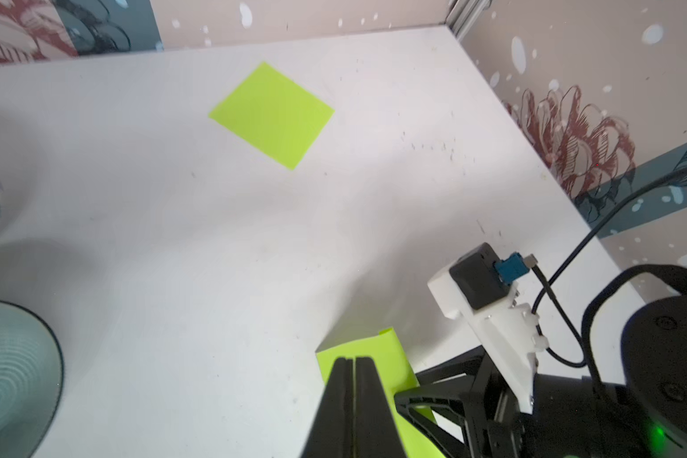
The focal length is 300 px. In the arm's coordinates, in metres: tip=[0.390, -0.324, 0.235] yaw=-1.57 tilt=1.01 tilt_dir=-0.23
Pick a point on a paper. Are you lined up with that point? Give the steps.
Paper: pixel (270, 111)
Spot straight below the gripper: (358, 369)
Gap right in the image ≈ -0.045 m
Gap up in the image ≈ 0.282 m
Image right, in the arm's axes = (cos(yaw), sin(yaw)) = (cos(-1.57), sin(-1.57)) = (0.001, -1.000)
Image up, in the arm's axes = (-sin(yaw), cos(yaw)) = (1.000, 0.001)
Move = gap right * image right + gap up * image up = -0.045 * (0.001, -1.000) + 0.282 * (1.000, 0.001) = (0.282, 0.045) m
Goal = tip + move = (0.390, -0.324) + (0.282, 0.045) = (0.672, -0.279) m
Distance to move = sqrt(0.282^2 + 0.045^2) = 0.286 m
Lined up (within 0.02 m)? 0.286 >= 0.02, so no
